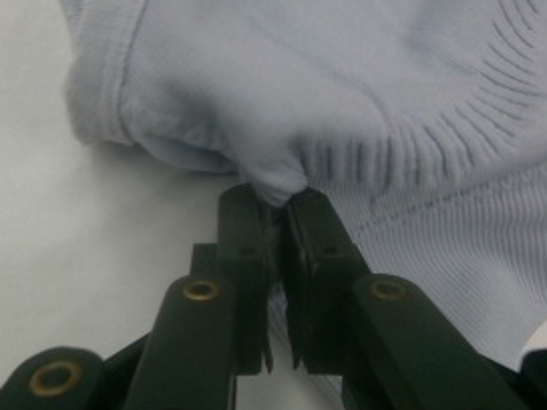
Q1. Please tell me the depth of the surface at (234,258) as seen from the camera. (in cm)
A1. about 8cm

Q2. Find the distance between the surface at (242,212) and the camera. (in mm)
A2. about 95mm

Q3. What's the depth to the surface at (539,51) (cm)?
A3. about 15cm

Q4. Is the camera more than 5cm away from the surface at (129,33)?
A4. yes

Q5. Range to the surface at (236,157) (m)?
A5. about 0.10m

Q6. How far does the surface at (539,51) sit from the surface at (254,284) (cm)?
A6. about 13cm

